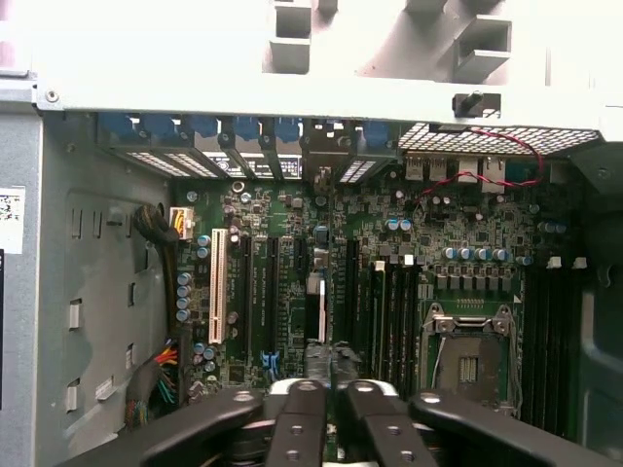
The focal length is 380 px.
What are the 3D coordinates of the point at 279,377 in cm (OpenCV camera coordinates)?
(-2.4, 10.9, 29.8)

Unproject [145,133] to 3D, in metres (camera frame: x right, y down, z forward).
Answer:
(-0.082, -0.051, 0.188)

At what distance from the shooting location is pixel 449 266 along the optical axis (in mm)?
301

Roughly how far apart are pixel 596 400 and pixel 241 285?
0.284 m

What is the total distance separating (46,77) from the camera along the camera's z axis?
0.146m

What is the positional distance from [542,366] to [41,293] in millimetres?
340

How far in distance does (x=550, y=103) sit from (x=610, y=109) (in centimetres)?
3.9

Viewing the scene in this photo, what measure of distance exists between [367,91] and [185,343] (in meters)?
0.222

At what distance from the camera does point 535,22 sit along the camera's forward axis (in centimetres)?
32.5

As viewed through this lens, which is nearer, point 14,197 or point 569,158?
point 14,197

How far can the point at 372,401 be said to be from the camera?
4.03 inches

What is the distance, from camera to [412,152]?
0.267 meters

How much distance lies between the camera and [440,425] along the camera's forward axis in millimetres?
93

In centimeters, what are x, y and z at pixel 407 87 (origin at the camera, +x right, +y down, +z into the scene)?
(3.8, -5.9, 15.0)

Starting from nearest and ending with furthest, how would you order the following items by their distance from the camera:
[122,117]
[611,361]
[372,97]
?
[372,97] → [122,117] → [611,361]

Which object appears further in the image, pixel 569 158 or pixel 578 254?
pixel 578 254

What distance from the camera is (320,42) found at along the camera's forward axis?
31.4 centimetres

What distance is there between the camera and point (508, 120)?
15.2cm

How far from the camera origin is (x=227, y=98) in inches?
5.83

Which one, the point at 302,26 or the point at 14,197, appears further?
the point at 302,26

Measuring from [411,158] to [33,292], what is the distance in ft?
0.794

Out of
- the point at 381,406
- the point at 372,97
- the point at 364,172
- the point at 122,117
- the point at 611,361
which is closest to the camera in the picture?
the point at 381,406

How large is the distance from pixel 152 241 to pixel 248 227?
0.079 metres
